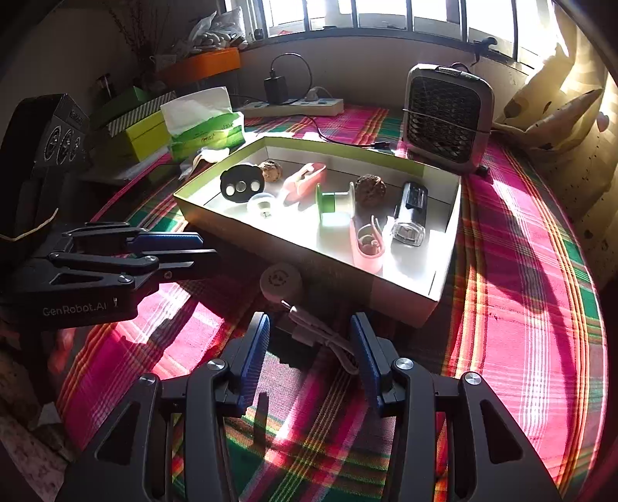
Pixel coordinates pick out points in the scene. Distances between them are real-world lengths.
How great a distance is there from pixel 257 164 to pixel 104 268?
9.60 inches

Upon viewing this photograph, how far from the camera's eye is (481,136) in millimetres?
190

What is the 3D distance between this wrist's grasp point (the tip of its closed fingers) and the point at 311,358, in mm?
22

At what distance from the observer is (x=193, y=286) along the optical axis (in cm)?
17.6

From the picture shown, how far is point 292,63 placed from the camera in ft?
1.642

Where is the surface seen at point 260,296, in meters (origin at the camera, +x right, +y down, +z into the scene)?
(-0.033, 0.026, 0.164)

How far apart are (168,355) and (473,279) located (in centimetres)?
23.2

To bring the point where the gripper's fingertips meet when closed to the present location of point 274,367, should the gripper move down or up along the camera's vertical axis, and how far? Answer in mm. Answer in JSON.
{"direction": "down", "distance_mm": 28}

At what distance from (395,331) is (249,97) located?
78.0 centimetres

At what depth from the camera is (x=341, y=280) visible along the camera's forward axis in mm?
144

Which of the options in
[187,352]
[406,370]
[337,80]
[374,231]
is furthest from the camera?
[337,80]

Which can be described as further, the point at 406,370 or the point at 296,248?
the point at 296,248

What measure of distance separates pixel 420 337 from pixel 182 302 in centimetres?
17.2

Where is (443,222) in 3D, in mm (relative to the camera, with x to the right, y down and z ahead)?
(124, -33, 188)

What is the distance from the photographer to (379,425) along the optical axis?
0.100 m

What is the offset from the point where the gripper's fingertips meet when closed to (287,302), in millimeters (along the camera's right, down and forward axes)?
(-13, -10, 14)

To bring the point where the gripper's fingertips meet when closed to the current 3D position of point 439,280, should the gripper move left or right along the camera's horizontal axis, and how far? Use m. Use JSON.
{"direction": "right", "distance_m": 0.074}

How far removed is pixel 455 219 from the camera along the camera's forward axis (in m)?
0.147

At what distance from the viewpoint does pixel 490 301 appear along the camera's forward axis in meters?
0.136

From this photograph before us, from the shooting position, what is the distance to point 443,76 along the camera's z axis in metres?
0.176

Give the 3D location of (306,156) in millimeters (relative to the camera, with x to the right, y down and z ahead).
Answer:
(0, -122, 266)

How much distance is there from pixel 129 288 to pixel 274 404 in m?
0.096

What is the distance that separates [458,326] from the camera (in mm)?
130

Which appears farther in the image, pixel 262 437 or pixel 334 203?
pixel 334 203

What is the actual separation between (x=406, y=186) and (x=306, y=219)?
98 millimetres

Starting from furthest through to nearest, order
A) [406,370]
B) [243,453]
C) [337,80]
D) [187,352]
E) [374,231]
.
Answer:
[337,80]
[374,231]
[187,352]
[243,453]
[406,370]
